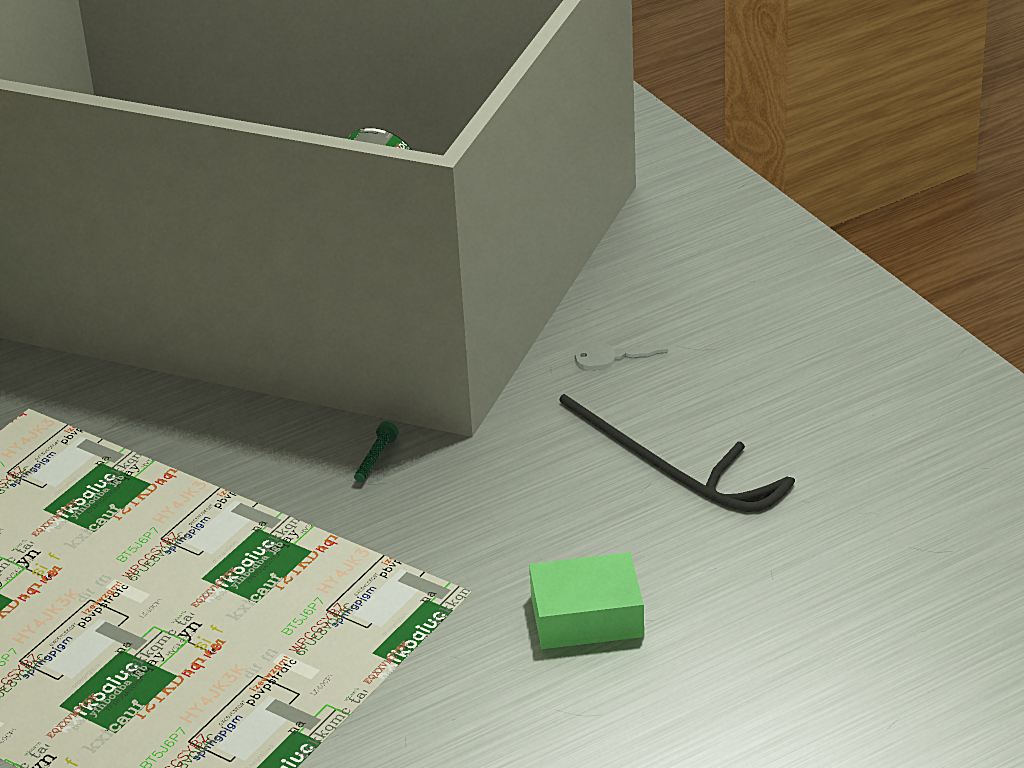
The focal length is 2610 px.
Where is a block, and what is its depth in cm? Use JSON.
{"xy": [586, 600], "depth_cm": 125.7}
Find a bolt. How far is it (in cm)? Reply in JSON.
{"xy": [384, 437], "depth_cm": 138.9}
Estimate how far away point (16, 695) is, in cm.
125.3
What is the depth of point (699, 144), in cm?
162.4
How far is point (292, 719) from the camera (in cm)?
123.1
